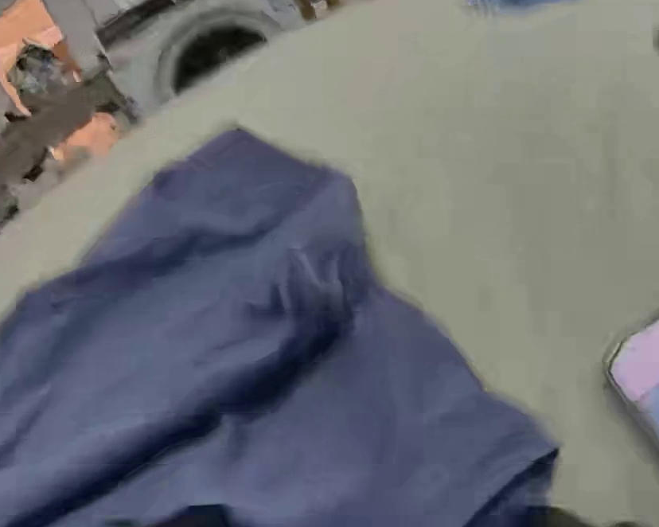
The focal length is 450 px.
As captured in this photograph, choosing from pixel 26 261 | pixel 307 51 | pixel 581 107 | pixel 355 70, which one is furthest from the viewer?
pixel 307 51

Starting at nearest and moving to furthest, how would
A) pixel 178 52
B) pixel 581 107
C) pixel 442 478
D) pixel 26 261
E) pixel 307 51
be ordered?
pixel 442 478, pixel 581 107, pixel 26 261, pixel 307 51, pixel 178 52

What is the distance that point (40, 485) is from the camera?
0.553ft

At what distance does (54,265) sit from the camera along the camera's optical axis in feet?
1.441

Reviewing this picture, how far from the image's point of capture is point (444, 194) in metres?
0.220

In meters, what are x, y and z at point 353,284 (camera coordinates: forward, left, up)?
(0.207, -0.011, -0.010)

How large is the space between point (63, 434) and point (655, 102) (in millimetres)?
376

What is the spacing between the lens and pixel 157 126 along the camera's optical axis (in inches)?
28.99

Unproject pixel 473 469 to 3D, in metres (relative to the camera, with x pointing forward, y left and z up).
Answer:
(0.130, -0.046, -0.066)

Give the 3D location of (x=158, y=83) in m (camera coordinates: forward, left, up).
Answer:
(1.321, 0.546, 0.575)

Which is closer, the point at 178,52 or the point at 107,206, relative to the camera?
the point at 107,206

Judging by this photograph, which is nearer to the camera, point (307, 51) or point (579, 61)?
point (579, 61)

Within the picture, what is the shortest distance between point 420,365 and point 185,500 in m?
0.115

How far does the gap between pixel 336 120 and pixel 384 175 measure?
4.90 inches

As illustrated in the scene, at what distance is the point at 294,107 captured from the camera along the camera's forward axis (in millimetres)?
440

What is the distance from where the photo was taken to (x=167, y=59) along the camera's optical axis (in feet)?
4.212

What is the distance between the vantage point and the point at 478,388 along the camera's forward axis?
14.2 cm

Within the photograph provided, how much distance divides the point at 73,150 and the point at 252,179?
6.605ft

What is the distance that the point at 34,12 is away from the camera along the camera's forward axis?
465.4cm

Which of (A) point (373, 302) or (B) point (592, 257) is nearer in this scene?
(B) point (592, 257)

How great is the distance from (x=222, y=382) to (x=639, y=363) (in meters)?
0.163

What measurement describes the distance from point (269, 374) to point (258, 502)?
61mm

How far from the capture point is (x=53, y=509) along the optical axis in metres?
0.167
